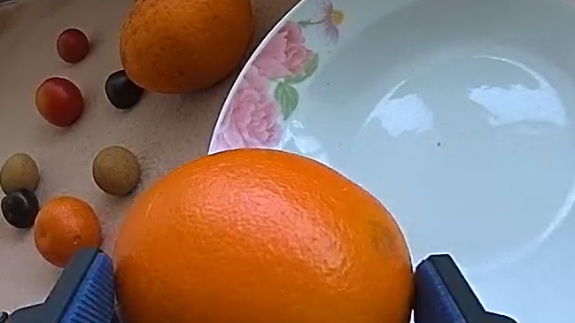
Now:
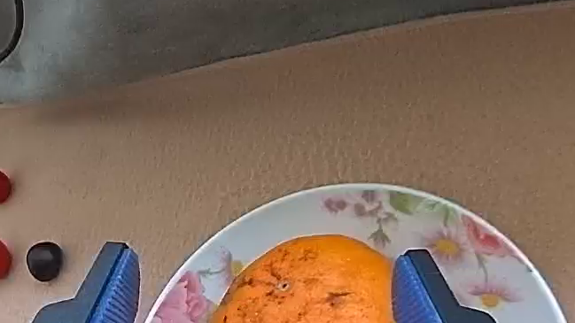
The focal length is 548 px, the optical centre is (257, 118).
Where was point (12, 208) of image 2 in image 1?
[89, 63]
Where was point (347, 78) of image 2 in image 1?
out of view
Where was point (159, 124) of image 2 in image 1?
out of view
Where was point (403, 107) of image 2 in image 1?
out of view
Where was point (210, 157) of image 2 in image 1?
out of view
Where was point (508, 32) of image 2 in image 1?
out of view
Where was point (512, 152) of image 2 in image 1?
out of view
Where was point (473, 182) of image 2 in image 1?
out of view
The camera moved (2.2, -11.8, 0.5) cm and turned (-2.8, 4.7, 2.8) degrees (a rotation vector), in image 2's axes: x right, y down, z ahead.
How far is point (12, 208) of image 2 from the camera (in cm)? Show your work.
In image 1: (89, 63)
Lens distortion: too large to triangulate
Depth ≈ 36.8 cm
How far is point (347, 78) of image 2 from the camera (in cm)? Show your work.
In image 1: out of view, so can't triangulate
Depth ≈ 26.2 cm
